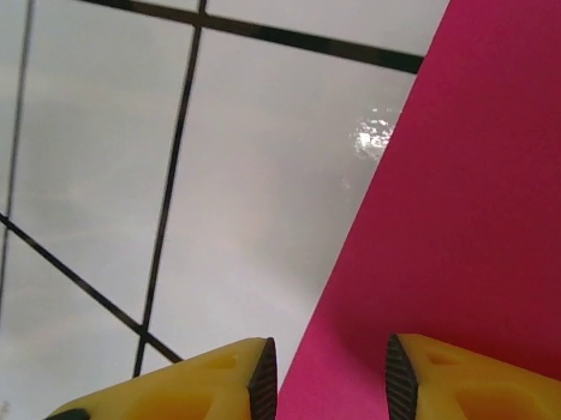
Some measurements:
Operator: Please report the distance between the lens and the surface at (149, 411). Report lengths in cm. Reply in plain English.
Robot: Roughly 7.2 centimeters from the viewpoint.
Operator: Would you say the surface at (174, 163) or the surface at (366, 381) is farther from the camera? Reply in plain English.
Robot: The surface at (174, 163) is further.
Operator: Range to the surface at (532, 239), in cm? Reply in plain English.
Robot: Somewhere near 8.1 centimeters.
